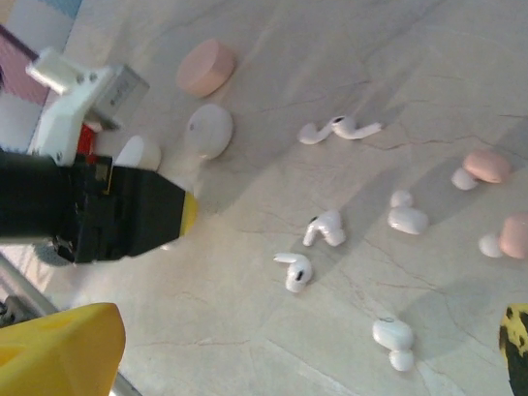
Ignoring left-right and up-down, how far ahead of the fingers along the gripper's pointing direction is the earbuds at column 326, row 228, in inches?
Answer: About 5.2in.
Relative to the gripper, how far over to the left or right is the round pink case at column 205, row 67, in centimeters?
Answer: Left by 9.2cm.
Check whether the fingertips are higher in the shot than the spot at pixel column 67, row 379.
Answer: Yes.
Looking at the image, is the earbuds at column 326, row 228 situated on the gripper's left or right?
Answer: Right.
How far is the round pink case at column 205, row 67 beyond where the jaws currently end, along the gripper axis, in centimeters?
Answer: About 27.9cm.
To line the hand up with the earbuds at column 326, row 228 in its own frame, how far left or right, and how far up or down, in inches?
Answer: Right by 0.4in; down by 2.3in.
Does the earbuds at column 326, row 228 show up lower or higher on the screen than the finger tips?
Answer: Higher.
